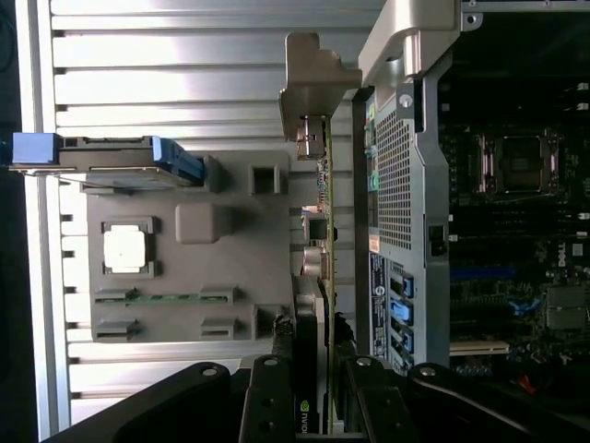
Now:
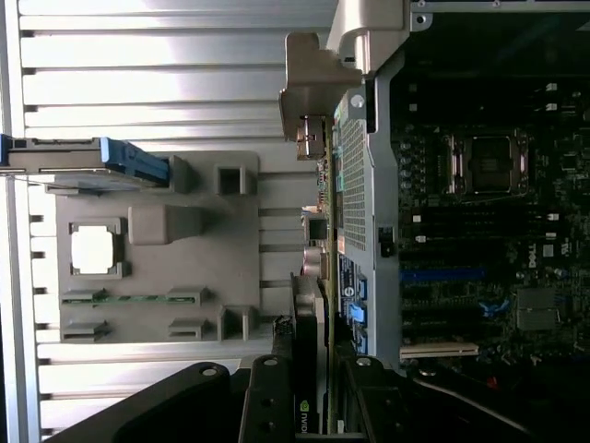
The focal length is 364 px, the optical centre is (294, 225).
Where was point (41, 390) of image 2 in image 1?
[72, 389]
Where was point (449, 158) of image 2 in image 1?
[479, 157]
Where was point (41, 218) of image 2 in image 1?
[70, 217]
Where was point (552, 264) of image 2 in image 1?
[582, 263]
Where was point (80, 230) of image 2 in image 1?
[113, 229]
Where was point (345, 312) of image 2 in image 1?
[376, 311]
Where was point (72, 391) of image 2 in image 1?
[102, 390]
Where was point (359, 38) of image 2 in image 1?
[409, 38]
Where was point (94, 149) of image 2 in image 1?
[145, 147]
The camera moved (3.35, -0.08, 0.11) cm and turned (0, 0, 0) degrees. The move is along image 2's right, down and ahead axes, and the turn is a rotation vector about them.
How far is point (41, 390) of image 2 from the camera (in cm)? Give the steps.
In image 1: (72, 389)
Lens distortion: small
Corrected for the turn = (72, 389) rotated by (0, 0, 0) degrees = (72, 389)
Disparity in x = 72 - 41 = 31 px
Pixels from centre = 72 - 294 = -222 px
Depth = (focal length × move right - pixels from centre × move ahead) / disparity = (364 × 3.35 - (-222) × 0.11) / 31 = (1219.4 - (-24.42)) / 31 = 1243.82 / 31 = 40.1 cm
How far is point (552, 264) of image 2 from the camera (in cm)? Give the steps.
In image 1: (582, 263)
Lens distortion: small
Corrected for the turn = (582, 263) rotated by (0, 0, 0) degrees = (582, 263)
Disparity in x = 582 - 552 = 30 px
Pixels from centre = 582 - 294 = 288 px
Depth = (focal length × move right - pixels from centre × move ahead) / disparity = (364 × 3.35 - 288 × 0.11) / 30 = (1219.4 - 31.68) / 30 = 1187.72 / 30 = 39.6 cm
